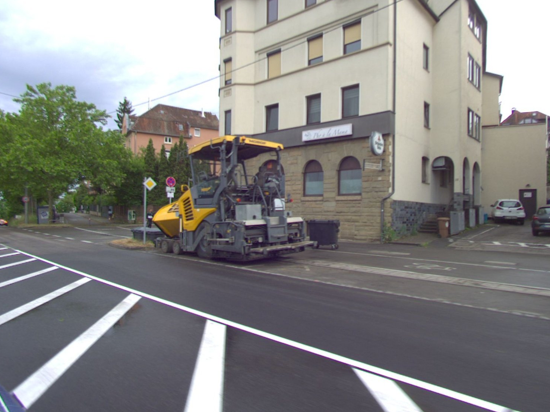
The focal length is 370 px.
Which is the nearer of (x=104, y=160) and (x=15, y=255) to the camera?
(x=15, y=255)

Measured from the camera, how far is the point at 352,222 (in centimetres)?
1815

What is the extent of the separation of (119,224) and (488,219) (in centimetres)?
3330

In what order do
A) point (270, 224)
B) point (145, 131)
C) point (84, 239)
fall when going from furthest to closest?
point (145, 131), point (84, 239), point (270, 224)

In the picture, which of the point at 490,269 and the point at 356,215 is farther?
the point at 356,215

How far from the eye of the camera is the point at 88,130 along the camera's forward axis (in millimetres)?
33926

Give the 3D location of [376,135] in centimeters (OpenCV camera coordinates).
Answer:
(453, -306, 1641)

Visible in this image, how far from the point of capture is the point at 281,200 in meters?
11.9

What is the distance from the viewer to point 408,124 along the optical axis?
18861mm

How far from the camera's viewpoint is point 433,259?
1157cm

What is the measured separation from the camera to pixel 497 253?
43.4 ft

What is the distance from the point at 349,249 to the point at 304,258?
3.36 m

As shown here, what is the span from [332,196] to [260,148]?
690cm

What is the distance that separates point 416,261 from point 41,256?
40.8 feet

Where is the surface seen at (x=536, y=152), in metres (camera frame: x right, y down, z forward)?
(18.64, -3.72, 25.79)

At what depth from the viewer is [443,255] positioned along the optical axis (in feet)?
41.3

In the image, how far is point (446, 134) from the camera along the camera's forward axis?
20.7m

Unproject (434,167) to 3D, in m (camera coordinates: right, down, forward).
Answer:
(9.42, -2.22, 21.59)

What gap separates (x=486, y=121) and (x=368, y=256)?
21.5 m

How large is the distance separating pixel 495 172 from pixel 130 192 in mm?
33232

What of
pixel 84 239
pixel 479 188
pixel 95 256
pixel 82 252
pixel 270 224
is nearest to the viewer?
pixel 270 224

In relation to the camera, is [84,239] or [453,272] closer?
[453,272]

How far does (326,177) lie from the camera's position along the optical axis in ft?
63.4
